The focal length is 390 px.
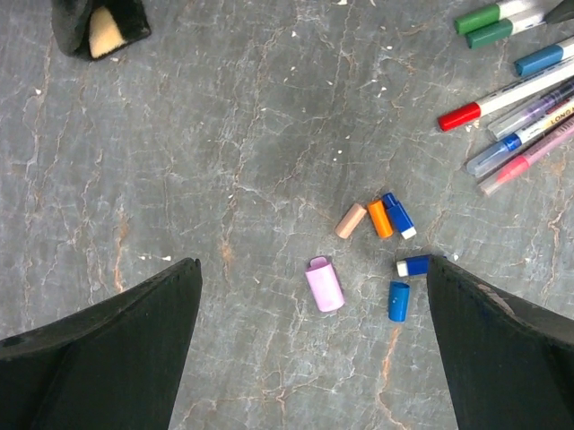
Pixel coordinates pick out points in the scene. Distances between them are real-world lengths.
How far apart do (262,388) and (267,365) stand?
0.084 ft

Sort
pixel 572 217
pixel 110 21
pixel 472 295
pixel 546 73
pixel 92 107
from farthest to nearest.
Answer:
pixel 92 107 → pixel 110 21 → pixel 572 217 → pixel 546 73 → pixel 472 295

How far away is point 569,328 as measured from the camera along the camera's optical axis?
0.08 m

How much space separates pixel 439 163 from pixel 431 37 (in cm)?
9.8

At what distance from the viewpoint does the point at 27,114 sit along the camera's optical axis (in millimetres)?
365

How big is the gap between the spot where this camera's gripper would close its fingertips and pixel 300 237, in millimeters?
190

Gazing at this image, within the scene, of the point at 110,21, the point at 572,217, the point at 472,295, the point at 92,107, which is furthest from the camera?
the point at 92,107

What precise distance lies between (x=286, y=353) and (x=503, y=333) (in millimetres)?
300

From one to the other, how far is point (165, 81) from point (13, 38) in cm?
14.1

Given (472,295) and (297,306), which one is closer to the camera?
(472,295)

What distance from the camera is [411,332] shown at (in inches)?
13.22

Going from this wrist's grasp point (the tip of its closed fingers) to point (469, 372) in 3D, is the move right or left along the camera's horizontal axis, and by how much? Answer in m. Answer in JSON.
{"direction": "right", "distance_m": 0.040}

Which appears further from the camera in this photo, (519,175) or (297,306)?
(297,306)

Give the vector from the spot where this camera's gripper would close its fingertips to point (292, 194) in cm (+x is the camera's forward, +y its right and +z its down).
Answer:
(18.4, -0.4, -3.6)

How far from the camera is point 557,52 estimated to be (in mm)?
266

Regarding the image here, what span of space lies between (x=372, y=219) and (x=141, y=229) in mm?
209

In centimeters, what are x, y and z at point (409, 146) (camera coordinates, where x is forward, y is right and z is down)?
(30.8, 10.0, -5.6)

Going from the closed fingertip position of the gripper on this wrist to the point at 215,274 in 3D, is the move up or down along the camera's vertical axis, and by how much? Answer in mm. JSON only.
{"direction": "down", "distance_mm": 35}

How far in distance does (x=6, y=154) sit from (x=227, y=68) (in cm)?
22.5

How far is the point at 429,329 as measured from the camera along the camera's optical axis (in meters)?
0.33

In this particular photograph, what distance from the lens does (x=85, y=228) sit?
1.231 ft

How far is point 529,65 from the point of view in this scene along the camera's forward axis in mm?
271

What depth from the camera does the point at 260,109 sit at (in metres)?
0.33

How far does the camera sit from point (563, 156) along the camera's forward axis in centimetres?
28.7

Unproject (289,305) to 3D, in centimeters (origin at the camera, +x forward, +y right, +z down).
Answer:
(35.2, 0.3, 8.2)

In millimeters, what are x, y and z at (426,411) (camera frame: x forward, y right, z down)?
(346, 129, 182)
